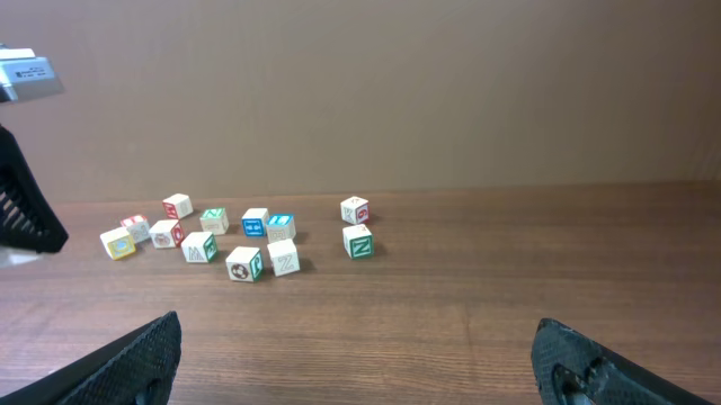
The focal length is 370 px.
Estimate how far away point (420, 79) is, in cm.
55.3
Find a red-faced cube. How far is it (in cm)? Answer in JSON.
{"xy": [354, 207], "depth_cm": 52.2}
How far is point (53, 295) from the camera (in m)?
0.432
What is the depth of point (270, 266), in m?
0.454
